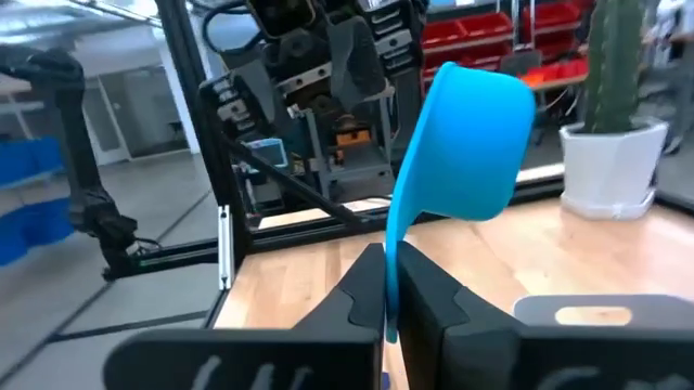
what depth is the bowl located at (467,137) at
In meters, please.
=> 0.130 m.
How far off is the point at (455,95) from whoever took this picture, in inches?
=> 5.2 in.
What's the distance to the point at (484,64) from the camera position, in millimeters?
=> 3726 mm.
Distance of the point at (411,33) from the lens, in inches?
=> 10.5 in.
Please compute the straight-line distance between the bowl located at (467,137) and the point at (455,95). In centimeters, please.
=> 1.6 cm.
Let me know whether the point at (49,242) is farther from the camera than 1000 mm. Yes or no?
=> Yes.
